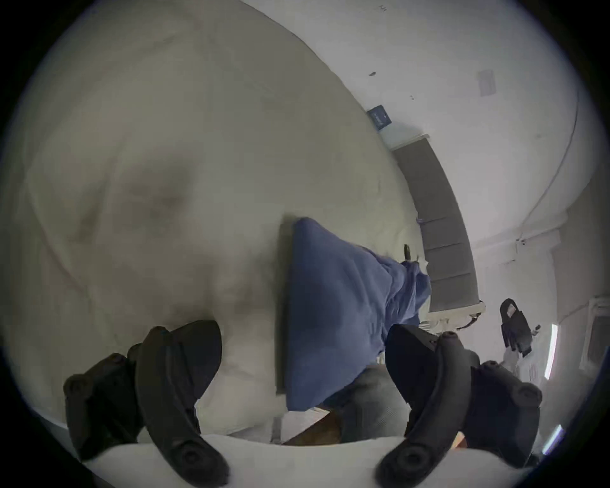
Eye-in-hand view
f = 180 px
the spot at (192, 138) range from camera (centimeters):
9.6
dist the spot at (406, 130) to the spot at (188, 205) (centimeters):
147.3
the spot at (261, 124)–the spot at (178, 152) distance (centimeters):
9.5
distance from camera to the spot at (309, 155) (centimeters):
20.7
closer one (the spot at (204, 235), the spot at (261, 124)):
spot at (204, 235)
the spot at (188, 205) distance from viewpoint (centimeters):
9.2
